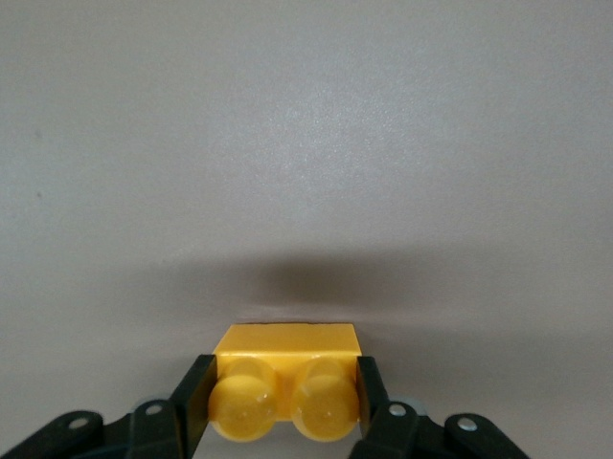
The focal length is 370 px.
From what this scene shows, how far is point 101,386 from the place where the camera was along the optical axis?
198 millimetres

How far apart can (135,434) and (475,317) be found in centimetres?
15.9

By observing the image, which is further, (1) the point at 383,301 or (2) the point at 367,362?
(1) the point at 383,301

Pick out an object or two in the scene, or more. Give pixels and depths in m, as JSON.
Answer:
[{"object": "block", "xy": [285, 392], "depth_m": 0.147}]

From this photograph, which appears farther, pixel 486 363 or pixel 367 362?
pixel 486 363

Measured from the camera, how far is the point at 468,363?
0.189 metres

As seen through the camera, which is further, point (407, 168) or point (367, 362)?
point (407, 168)

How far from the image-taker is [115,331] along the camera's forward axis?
0.196 meters

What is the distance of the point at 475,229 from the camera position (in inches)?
7.26

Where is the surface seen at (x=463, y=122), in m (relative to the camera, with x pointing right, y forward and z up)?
(0.075, 0.181, 0.054)

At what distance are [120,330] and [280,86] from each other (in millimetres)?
151

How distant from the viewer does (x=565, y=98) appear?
178 mm

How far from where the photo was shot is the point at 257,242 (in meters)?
0.189

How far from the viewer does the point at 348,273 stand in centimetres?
18.9

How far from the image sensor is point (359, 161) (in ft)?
0.605

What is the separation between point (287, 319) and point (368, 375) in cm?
6.3

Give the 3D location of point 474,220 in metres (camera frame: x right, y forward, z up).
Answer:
(0.082, 0.184, 0.007)

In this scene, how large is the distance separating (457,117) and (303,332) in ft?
0.420
